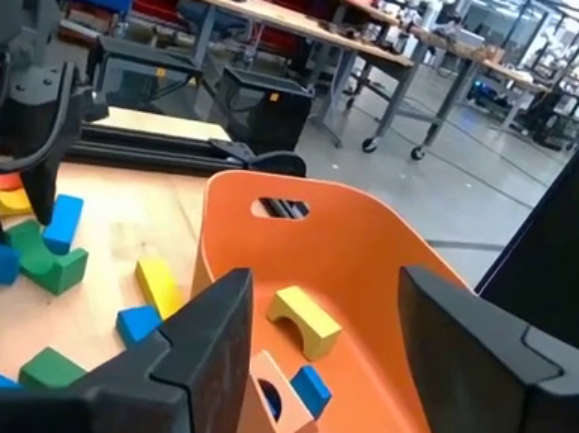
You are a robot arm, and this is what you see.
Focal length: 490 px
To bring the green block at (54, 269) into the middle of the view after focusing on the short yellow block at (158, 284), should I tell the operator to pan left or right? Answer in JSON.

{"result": "left"}

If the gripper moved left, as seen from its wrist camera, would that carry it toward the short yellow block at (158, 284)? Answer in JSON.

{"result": "yes"}

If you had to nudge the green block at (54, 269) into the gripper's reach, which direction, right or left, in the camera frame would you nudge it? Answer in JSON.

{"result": "right"}

